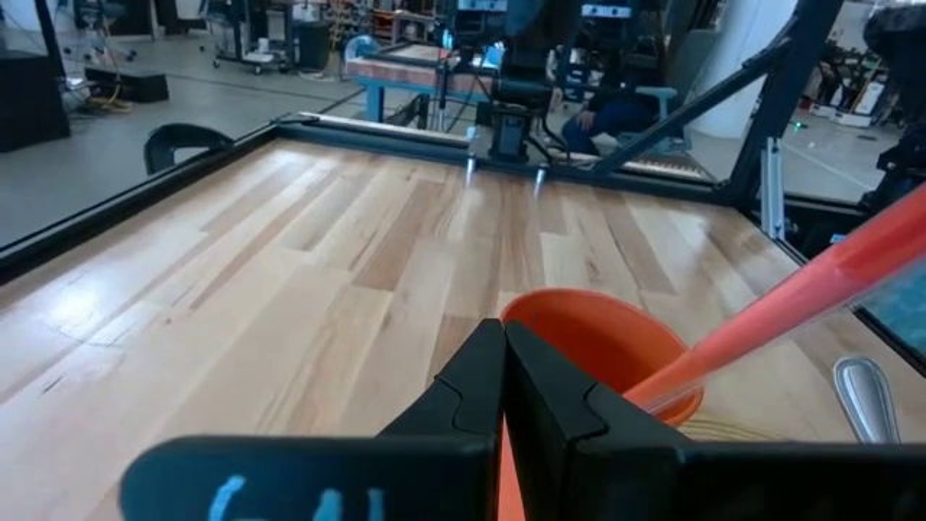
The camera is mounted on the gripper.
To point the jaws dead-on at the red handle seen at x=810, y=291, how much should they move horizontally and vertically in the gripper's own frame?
4.6 centimetres right and 2.5 centimetres up
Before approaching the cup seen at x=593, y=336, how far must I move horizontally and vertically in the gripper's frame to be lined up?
5.3 centimetres right and 5.7 centimetres down
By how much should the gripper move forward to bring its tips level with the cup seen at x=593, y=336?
10.9 centimetres
